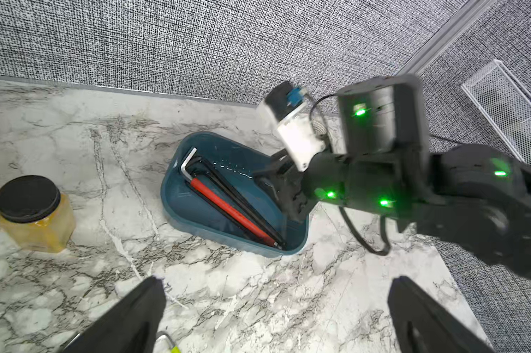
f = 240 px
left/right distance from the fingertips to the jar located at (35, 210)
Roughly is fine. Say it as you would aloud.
Twenty-two centimetres to the left.
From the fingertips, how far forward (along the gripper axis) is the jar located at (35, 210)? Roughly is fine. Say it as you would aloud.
Eleven centimetres.
